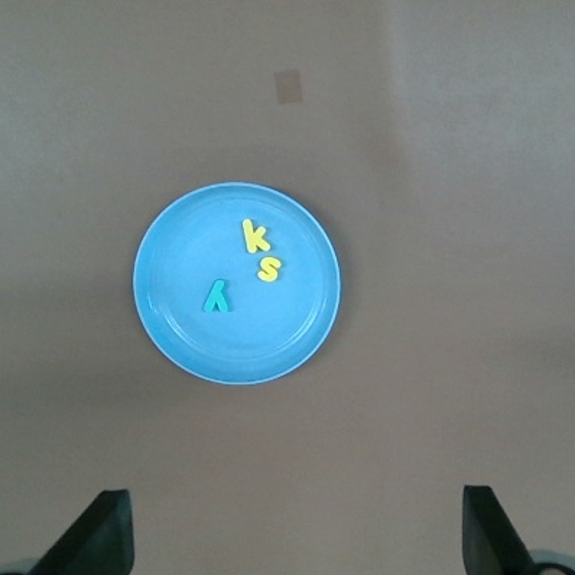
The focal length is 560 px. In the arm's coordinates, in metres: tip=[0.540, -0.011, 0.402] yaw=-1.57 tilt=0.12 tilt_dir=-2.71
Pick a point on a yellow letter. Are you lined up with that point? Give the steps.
Yellow letter: pixel (270, 265)
Spot straight below the gripper: (304, 271)
Error right in the image ≈ -0.033 m
Error up in the image ≈ 0.007 m
Image right, in the arm's axes = (cos(yaw), sin(yaw)) = (cos(-1.57), sin(-1.57)) = (0.001, -1.000)
Image up, in the arm's axes = (-sin(yaw), cos(yaw)) = (1.000, 0.001)
Move = error right × image right + error up × image up = -0.033 × (0.001, -1.000) + 0.007 × (1.000, 0.001) = (0.007, 0.033) m
Goal = tip + move = (0.540, -0.011) + (0.007, 0.033) = (0.547, 0.022) m
Distance to move = √(0.007² + 0.033²) = 0.034 m
Lined up (within 0.02 m)? 0.034 ≥ 0.02, so no
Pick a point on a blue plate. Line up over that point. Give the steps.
Blue plate: pixel (236, 302)
Spot straight below the gripper: (304, 271)
Error right in the image ≈ -0.069 m
Error up in the image ≈ -0.030 m
Image right, in the arm's axes = (cos(yaw), sin(yaw)) = (cos(-1.57), sin(-1.57)) = (0.001, -1.000)
Image up, in the arm's axes = (-sin(yaw), cos(yaw)) = (1.000, 0.001)
Move = error right × image right + error up × image up = -0.069 × (0.001, -1.000) + (-0.030) × (1.000, 0.001) = (-0.030, 0.069) m
Goal = tip + move = (0.540, -0.011) + (-0.030, 0.069) = (0.510, 0.058) m
Distance to move = √((-0.030)² + 0.069²) = 0.075 m
Already lined up (within 0.02 m)? 0.075 ≥ 0.02, so no
